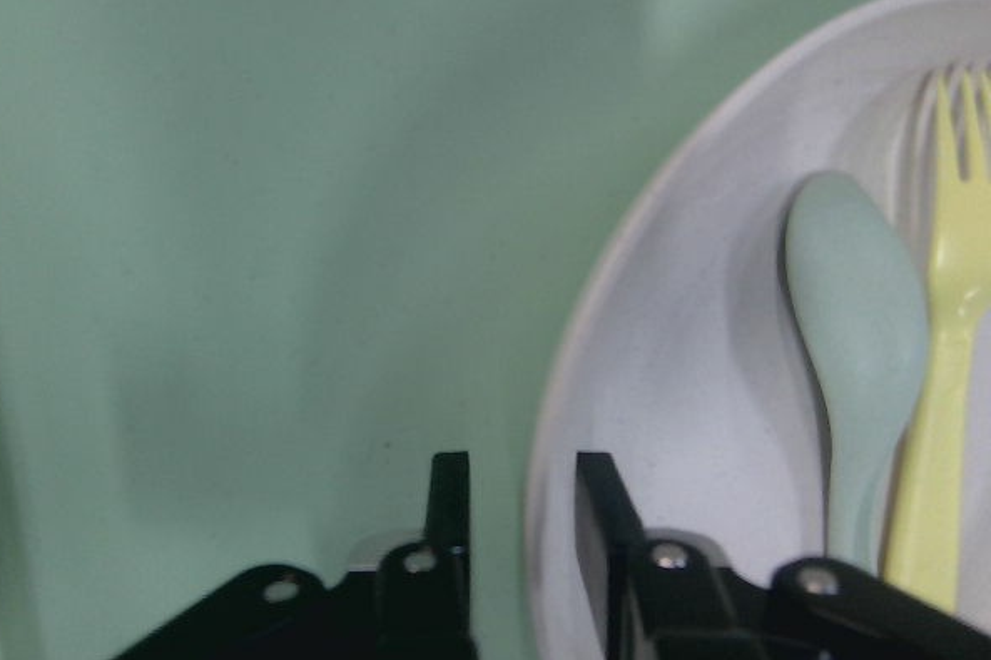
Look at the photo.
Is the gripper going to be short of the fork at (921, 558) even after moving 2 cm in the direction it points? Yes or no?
Yes
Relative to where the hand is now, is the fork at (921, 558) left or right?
The fork at (921, 558)? right.
